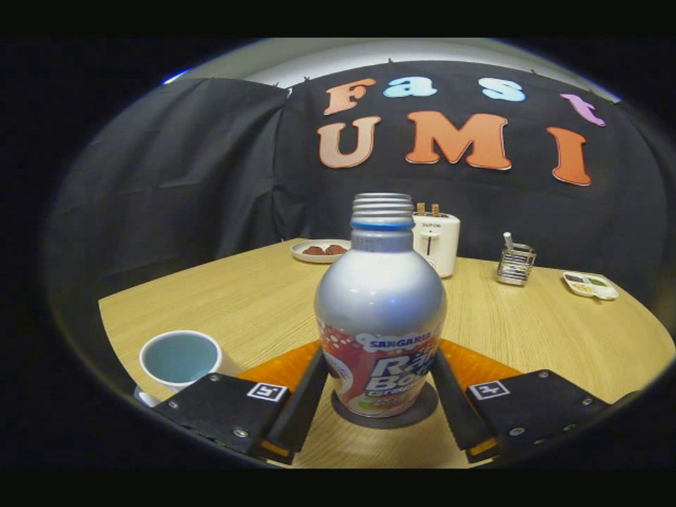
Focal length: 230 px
what is distance of the light wood counter at x=549, y=331 to the camera
Measure in centimeters.
22.3 cm
In this picture, how far from the camera is point x=448, y=408? Measure in centimeters.
7.3 cm
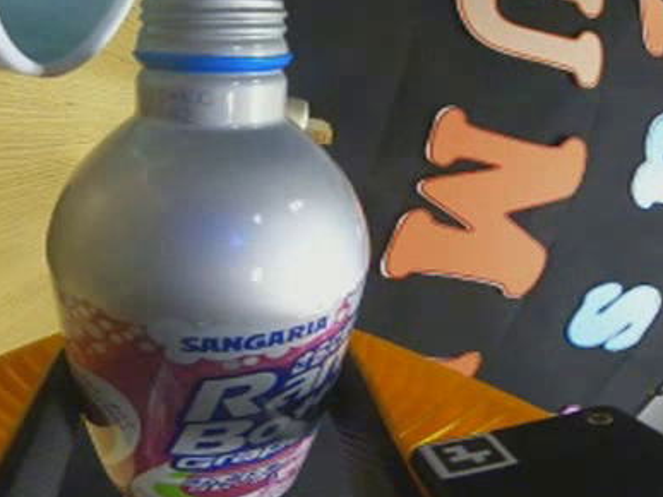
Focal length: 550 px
what is distance of point x=149, y=69 to the camera
Measure in centimeters.
9.2 cm
In this picture, how far from the camera is the silver bottle at x=211, y=254? Measure in centimeters.
9.2 cm
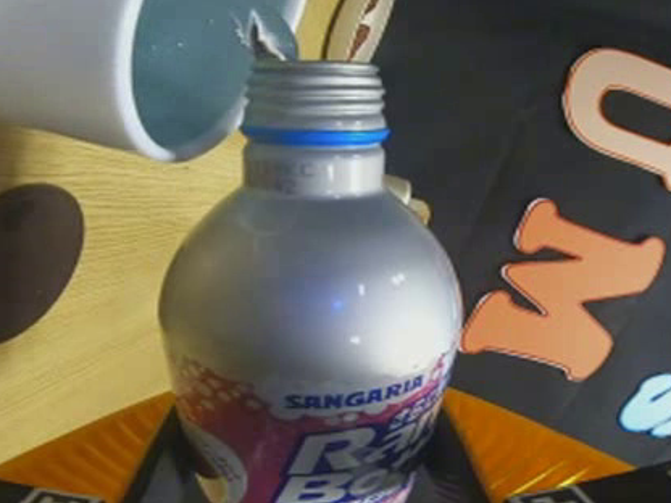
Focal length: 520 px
what is distance of point x=507, y=147 to the camera
Measure in centimeters.
79.8 cm
In this picture, how far from the camera is point x=315, y=426? Measure in centimeters.
10.0 cm
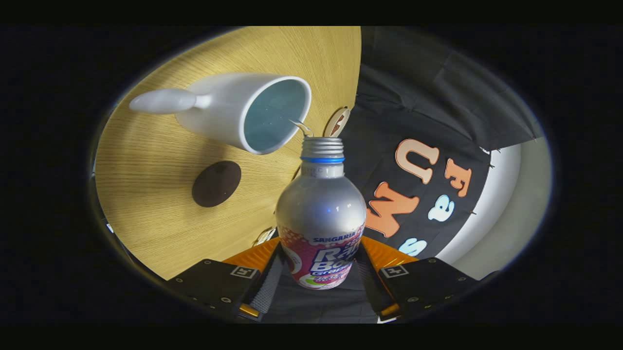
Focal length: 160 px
what is distance of point x=330, y=286 to the camera
Measure in centimeters.
12.4 cm
In this picture, how far from the camera is the bottle at x=320, y=219? Measure in centimeters.
9.1 cm
